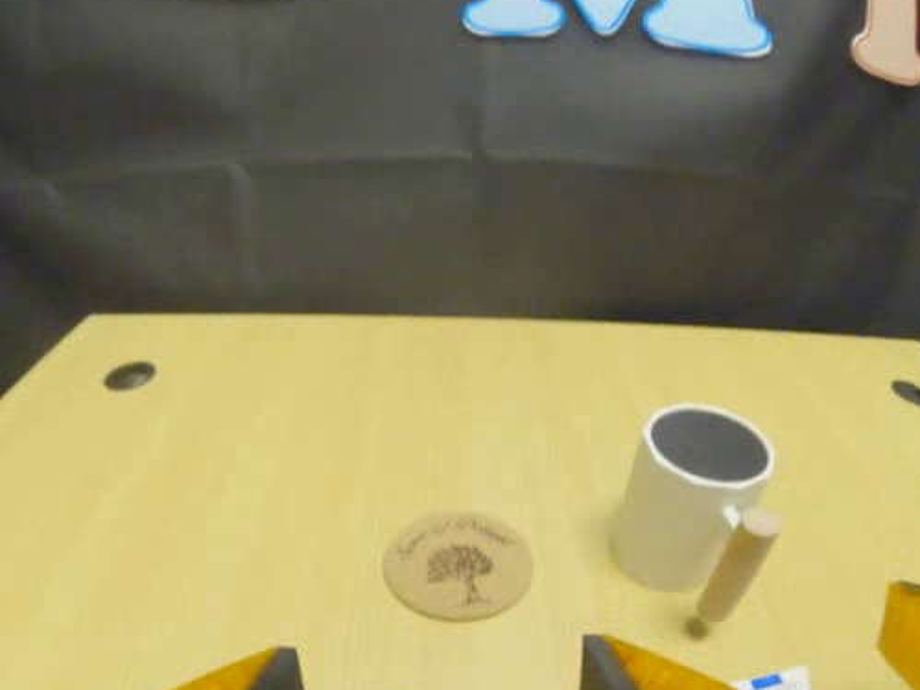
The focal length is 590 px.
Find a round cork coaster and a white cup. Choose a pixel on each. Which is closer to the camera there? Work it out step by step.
Round cork coaster: at (454, 558), depth ≈ 40.1 cm
White cup: at (684, 524), depth ≈ 34.0 cm
Depths: 34.0 < 40.1
Closer: white cup
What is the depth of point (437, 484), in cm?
48.2
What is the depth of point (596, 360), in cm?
68.3
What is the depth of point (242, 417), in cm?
56.0
